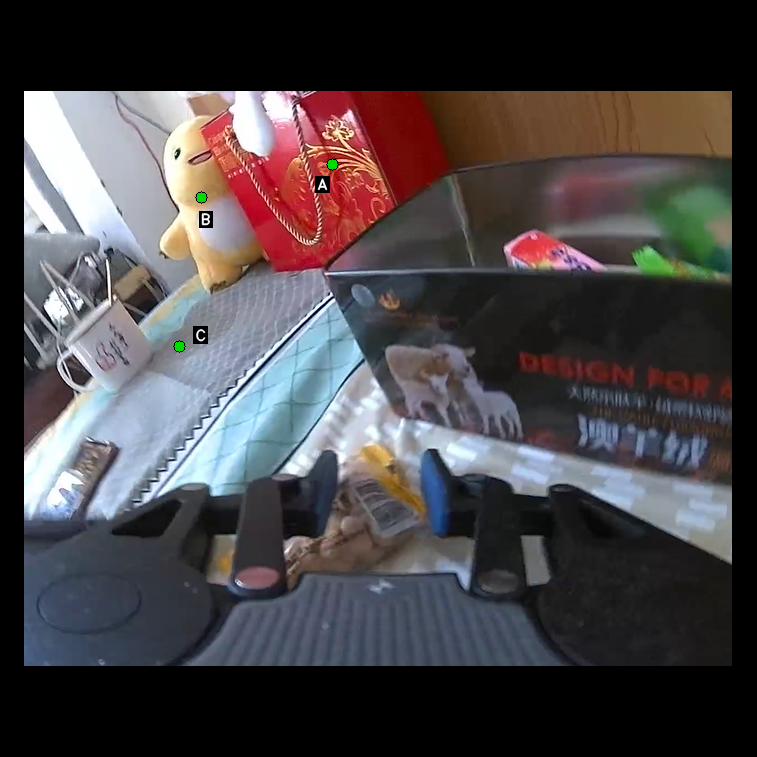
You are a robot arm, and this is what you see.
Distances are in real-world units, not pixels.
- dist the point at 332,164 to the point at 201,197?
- 19.8 cm
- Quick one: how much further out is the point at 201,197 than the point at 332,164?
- 10.4 cm
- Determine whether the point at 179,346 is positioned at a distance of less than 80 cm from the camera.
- Yes
